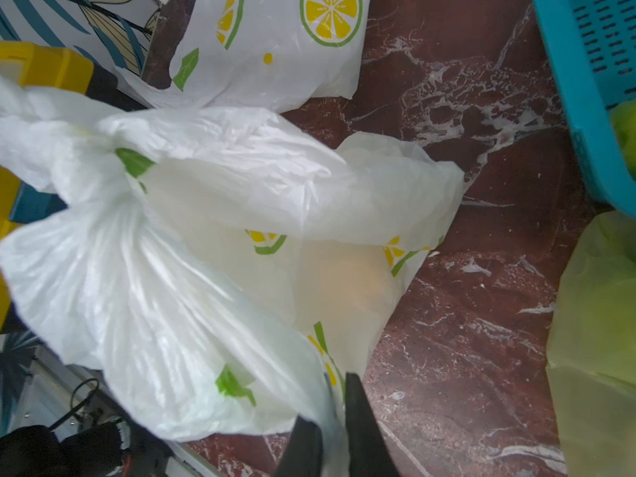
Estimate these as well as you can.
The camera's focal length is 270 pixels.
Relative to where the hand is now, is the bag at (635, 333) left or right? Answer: Right
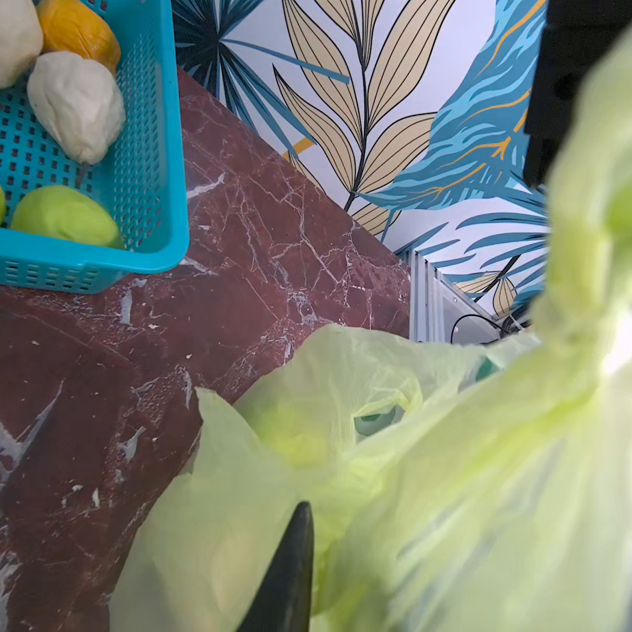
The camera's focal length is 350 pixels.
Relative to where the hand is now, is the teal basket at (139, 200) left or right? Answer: Left
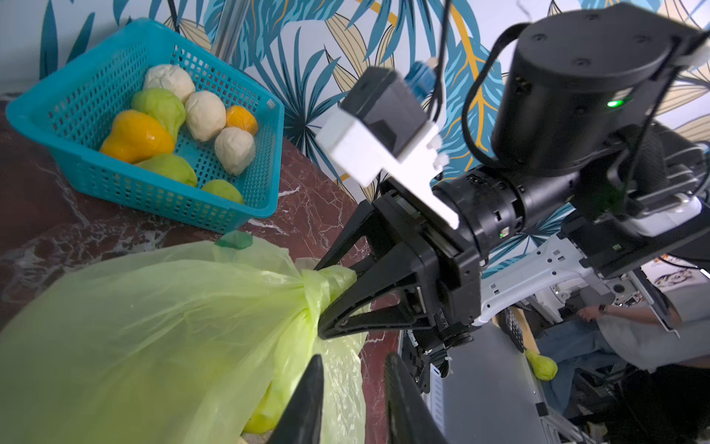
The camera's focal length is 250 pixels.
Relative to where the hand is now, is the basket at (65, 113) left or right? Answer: Left
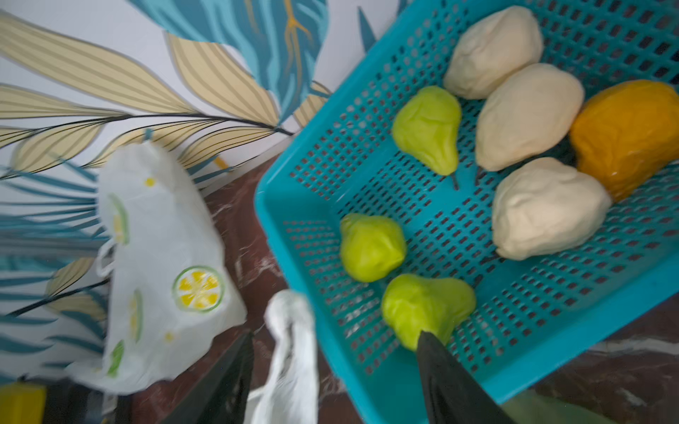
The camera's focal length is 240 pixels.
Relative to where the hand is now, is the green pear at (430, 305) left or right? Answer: Right
